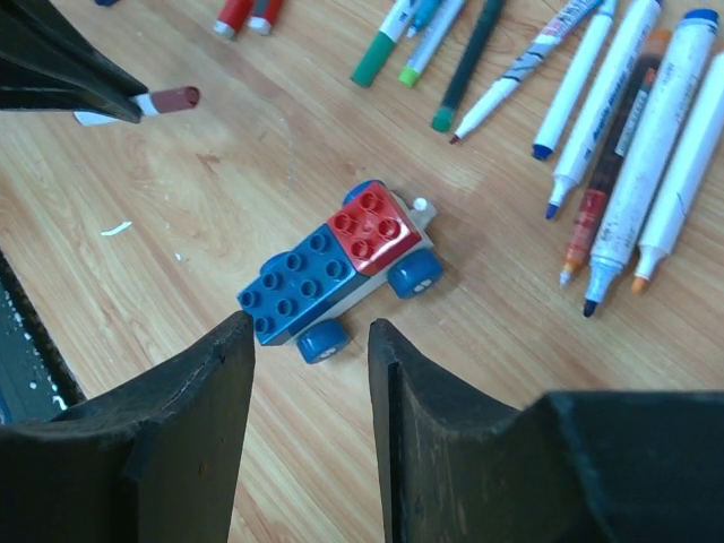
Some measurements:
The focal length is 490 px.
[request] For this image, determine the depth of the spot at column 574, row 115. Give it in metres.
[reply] 0.241 m
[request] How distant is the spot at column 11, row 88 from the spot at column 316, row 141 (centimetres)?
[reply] 16.7 cm
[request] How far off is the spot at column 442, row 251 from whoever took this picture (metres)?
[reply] 0.260 m
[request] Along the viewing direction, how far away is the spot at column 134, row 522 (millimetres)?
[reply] 61 mm
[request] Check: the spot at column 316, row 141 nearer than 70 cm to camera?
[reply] yes
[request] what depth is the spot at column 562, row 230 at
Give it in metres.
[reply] 0.238 m
